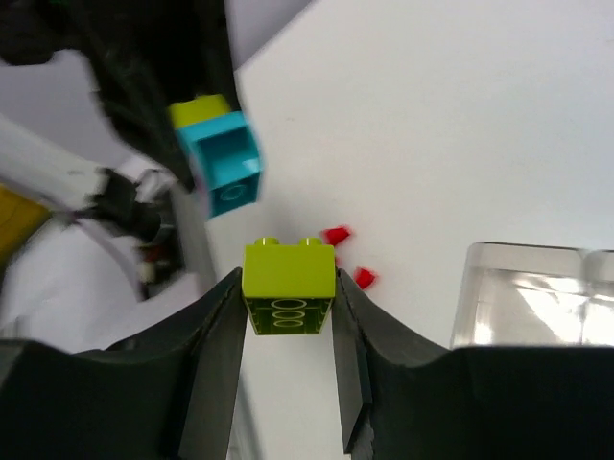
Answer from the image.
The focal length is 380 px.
Question: Would the cyan lego at <221, 144> go between two walls 10 millimetres apart? Answer yes or no.
Answer: No.

Question: length the cyan lego at <221, 144> please
Answer: 50 millimetres.

